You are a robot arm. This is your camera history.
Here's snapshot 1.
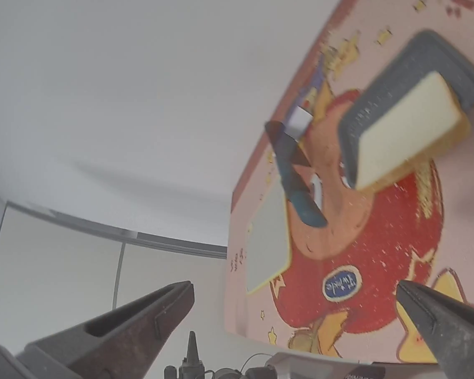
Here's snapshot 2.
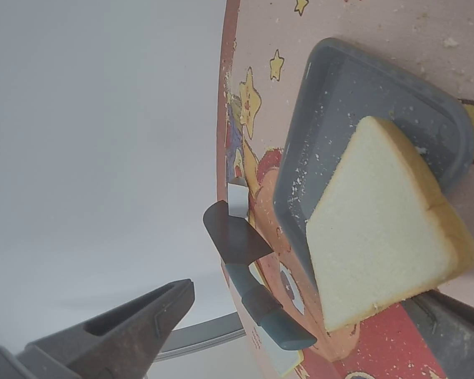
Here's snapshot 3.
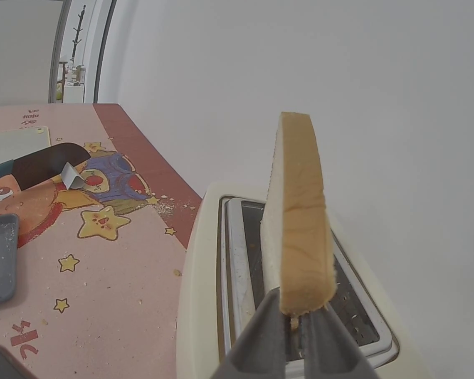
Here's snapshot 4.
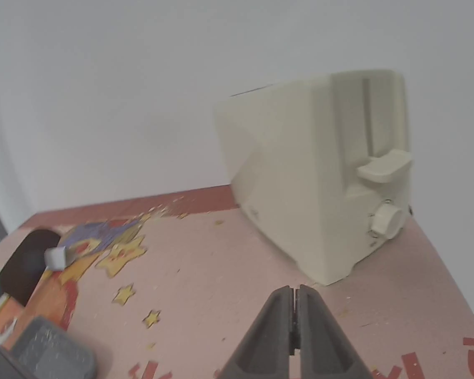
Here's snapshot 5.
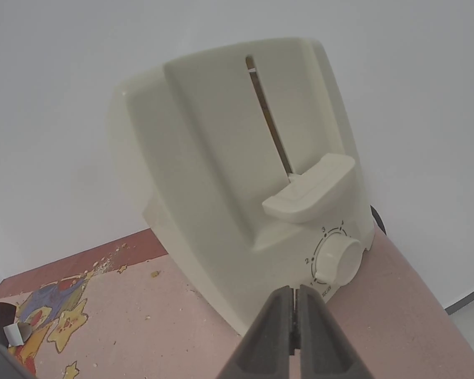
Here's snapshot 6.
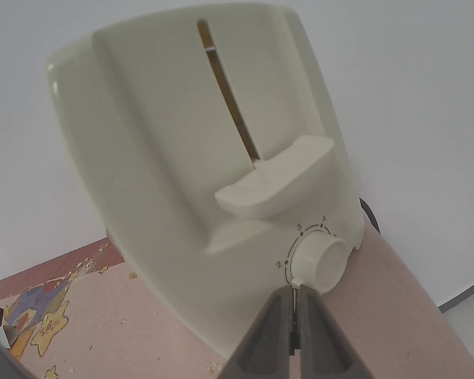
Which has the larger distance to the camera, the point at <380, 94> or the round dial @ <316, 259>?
That would be the point at <380, 94>.
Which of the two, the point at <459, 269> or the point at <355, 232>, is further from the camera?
It's the point at <459, 269>.
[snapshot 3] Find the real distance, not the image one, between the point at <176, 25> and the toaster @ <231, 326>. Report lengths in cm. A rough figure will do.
63 centimetres or so.
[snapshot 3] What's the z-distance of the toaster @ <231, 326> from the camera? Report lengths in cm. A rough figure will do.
Somewhere near 9 centimetres.
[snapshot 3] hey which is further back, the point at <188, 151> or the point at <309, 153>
That would be the point at <188, 151>.
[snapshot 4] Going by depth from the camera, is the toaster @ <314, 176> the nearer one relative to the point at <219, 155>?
yes
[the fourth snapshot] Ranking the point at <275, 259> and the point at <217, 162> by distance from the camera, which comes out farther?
The point at <217, 162> is further.
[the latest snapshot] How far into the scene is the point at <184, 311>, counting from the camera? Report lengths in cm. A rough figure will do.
That's 8 centimetres.
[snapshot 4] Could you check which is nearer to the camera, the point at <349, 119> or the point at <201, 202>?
Closer: the point at <349, 119>
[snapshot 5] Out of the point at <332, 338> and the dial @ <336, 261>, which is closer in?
The point at <332, 338>, I think.
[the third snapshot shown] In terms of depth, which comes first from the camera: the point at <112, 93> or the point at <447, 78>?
Looks like the point at <447, 78>.
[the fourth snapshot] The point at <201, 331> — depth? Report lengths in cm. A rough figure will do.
Depth: 17 centimetres.
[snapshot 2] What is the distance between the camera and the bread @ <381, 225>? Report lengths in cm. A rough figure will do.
I'd estimate 7 centimetres.
